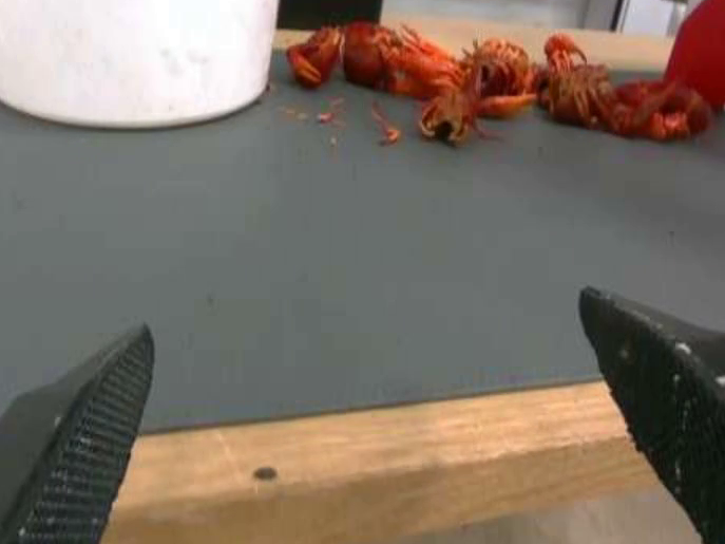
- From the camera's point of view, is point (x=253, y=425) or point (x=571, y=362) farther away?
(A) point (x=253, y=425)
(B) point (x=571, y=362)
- B
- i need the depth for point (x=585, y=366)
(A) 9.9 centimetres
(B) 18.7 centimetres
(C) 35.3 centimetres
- B
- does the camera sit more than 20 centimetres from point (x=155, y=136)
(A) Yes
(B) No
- A
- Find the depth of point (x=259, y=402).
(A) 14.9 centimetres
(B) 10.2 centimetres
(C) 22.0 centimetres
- A
